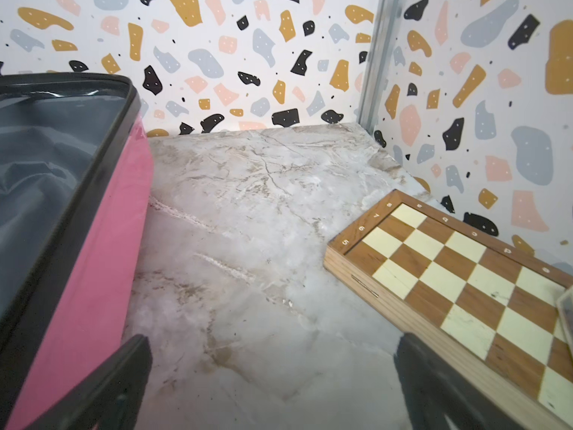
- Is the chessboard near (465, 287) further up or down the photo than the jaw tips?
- up
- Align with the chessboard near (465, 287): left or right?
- right
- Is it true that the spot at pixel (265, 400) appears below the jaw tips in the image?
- yes
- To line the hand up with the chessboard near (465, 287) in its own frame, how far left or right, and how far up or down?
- right 14.3 cm, down 5.0 cm
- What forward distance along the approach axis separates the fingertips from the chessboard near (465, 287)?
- about 8.2 cm
